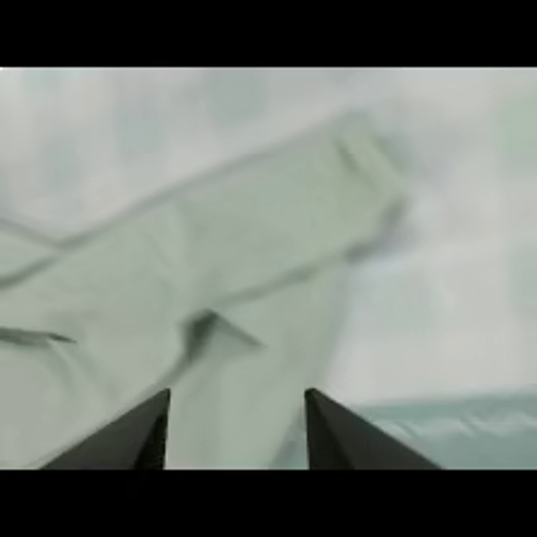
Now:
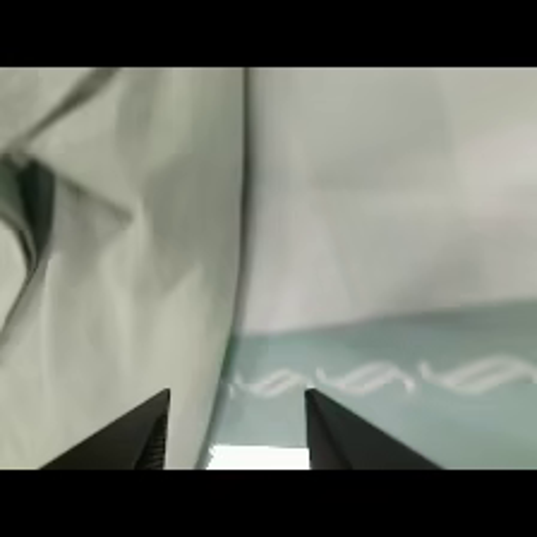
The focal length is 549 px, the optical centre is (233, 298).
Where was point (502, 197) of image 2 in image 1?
[473, 350]
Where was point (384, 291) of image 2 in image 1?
[414, 390]
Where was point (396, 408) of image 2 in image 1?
hidden
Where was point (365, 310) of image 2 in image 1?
[402, 400]
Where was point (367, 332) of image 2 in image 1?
[403, 412]
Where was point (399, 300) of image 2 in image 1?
[421, 396]
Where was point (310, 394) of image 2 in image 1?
on the gripper
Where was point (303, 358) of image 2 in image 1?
hidden
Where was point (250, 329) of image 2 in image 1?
hidden
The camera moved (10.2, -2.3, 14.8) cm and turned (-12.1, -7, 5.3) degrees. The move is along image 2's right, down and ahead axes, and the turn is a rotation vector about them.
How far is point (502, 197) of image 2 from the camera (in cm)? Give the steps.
Same point in image 1: (473, 350)
Lens distortion: small
Corrected for the turn = (473, 350) rotated by (12.1, 7, -5.3) degrees = (559, 206)
Disparity in x = 559 − 502 = 57 px
Pixels from centre = 559 − 233 = 326 px
Depth = (focal length × move right − pixels from centre × move ahead) / disparity = (549 × 10.2 − 326 × 14.8) / 57 = (5599.8 − 4824.8) / 57 = 775 / 57 = 13.6 cm
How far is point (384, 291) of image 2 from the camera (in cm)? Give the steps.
Same point in image 1: (414, 390)
Lens distortion: small
Corrected for the turn = (414, 390) rotated by (12.1, 7, -5.3) degrees = (492, 254)
Disparity in x = 492 − 384 = 108 px
Pixels from centre = 492 − 233 = 259 px
Depth = (focal length × move right − pixels from centre × move ahead) / disparity = (549 × 10.2 − 259 × 14.8) / 108 = (5599.8 − 3833.2) / 108 = 1766.6 / 108 = 16.4 cm
